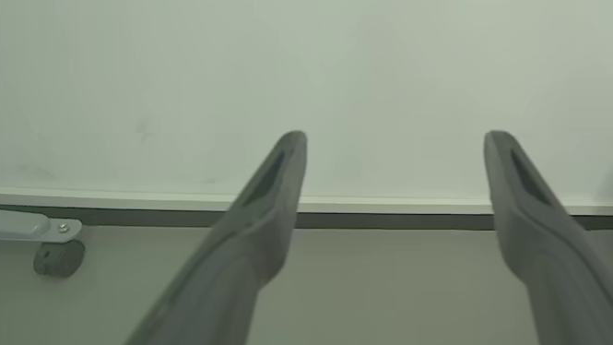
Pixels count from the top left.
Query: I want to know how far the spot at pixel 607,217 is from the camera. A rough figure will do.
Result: 0.74 meters.
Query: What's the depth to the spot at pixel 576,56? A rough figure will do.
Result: 0.57 meters.
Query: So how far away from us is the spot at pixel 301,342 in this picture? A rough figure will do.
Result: 0.64 meters.
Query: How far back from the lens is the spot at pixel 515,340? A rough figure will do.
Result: 0.62 meters.
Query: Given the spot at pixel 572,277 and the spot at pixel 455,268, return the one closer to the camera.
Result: The spot at pixel 572,277.
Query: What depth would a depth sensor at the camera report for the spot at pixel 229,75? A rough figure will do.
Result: 0.62 meters.
